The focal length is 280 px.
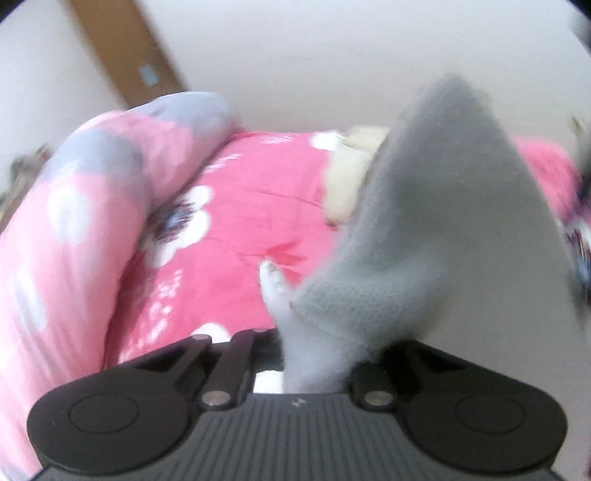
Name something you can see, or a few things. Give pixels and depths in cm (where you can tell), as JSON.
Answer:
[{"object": "grey-white knit sweater", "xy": [425, 237]}, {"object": "pink floral bedspread", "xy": [240, 229], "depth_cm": 51.1}]

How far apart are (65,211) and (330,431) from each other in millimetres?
505

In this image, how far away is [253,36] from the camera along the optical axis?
1023mm

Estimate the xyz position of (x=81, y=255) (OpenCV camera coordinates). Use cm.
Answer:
(-34.7, 0.8, 34.5)

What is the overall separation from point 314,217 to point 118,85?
2.128m

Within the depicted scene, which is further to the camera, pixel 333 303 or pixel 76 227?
pixel 76 227

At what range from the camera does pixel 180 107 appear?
609 millimetres

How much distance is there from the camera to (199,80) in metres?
1.364

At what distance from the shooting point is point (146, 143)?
0.518m

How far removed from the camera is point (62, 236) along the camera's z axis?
1.076 ft

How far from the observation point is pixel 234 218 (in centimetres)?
53.8

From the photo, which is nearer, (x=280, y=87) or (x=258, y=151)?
(x=258, y=151)

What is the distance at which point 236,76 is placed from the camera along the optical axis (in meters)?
1.275

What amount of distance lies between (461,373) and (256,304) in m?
0.362

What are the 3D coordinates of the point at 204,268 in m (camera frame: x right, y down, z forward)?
(-0.168, 0.032, 0.483)

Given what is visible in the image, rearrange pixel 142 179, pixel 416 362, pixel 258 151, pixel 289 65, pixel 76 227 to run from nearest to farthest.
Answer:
pixel 416 362 < pixel 76 227 < pixel 142 179 < pixel 258 151 < pixel 289 65

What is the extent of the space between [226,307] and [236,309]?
0.019 meters

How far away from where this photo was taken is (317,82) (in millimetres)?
1165
